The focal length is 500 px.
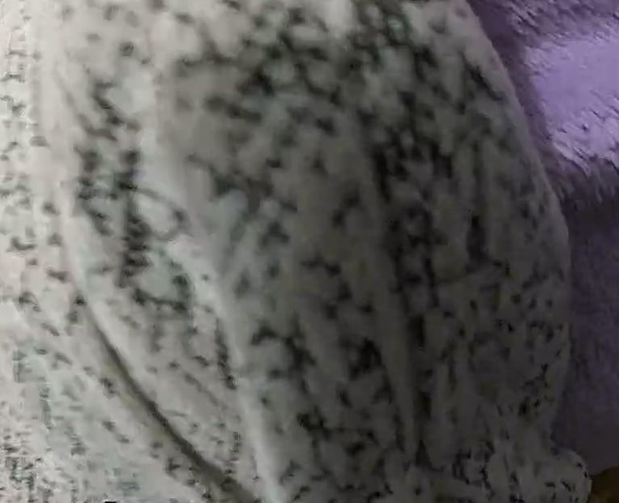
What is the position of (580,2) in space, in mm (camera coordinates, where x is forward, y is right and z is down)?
(51, 33, -34)

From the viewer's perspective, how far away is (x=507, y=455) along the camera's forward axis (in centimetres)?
6.6

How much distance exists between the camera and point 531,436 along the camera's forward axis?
6.7 cm

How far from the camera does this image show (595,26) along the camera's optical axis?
0.052 metres

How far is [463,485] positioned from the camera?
0.209ft

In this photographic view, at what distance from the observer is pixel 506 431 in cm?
6.5

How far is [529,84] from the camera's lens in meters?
0.057

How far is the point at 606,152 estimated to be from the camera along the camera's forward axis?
52 millimetres

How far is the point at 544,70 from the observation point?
2.21 inches

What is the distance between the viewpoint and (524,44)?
57mm
